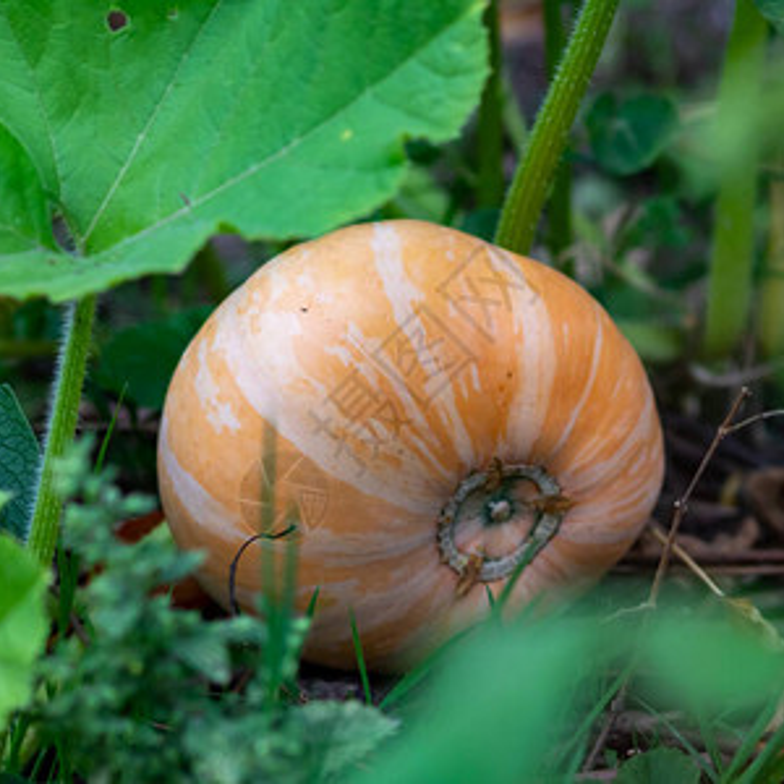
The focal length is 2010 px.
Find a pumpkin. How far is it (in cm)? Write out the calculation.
Position in the image: (408, 435)
Opposite edges: (163, 445), (659, 429)
Apparent size = √((659 − 163)² + (445 − 429)²) = 496 px
Actual size ≈ 23.8 cm
Distance = focal length × actual size ÷ apparent size = 2010 × 23.8 ÷ 496 = 96.4 cm
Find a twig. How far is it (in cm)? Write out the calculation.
Position in the image: (688, 492)
Opposite edges: (646, 602), (740, 388)
Apparent size = √((740 − 646)² + (602 − 388)²) = 234 px
Actual size ≈ 11.1 cm
Distance = focal length × actual size ÷ apparent size = 2010 × 11.1 ÷ 234 = 95.3 cm
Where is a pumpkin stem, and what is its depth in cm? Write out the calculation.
Position in the image: (500, 516)
Opposite edges: (445, 563), (550, 476)
Apparent size = √((550 − 445)² + (563 − 476)²) = 136 px
Actual size ≈ 6.7 cm
Distance = focal length × actual size ÷ apparent size = 2010 × 6.7 ÷ 136 = 99.0 cm
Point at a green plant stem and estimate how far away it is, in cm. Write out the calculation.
Position in the image: (61, 427)
Opposite edges: (40, 560), (87, 296)
Apparent size = √((87 − 40)² + (560 − 296)²) = 268 px
Actual size ≈ 12.2 cm
Distance = focal length × actual size ÷ apparent size = 2010 × 12.2 ÷ 268 = 91.5 cm
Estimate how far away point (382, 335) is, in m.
0.944
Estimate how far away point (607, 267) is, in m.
1.328
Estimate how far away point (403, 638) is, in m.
0.988
